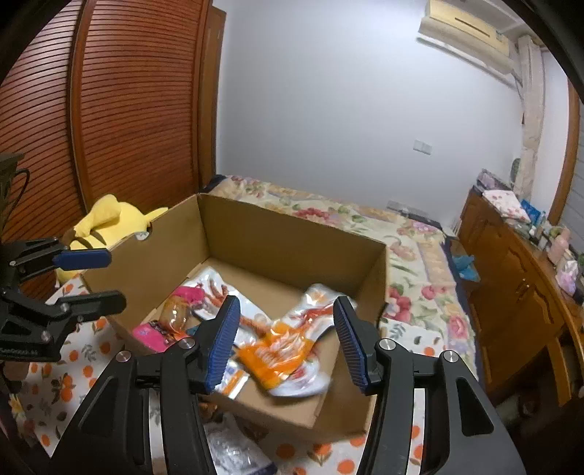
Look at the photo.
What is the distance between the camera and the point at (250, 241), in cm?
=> around 35.4 cm
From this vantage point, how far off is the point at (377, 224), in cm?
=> around 115.9 cm
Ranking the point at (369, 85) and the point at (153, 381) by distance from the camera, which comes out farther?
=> the point at (369, 85)
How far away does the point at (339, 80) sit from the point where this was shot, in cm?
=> around 147.5 cm
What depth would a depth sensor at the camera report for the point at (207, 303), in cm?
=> around 29.6 cm
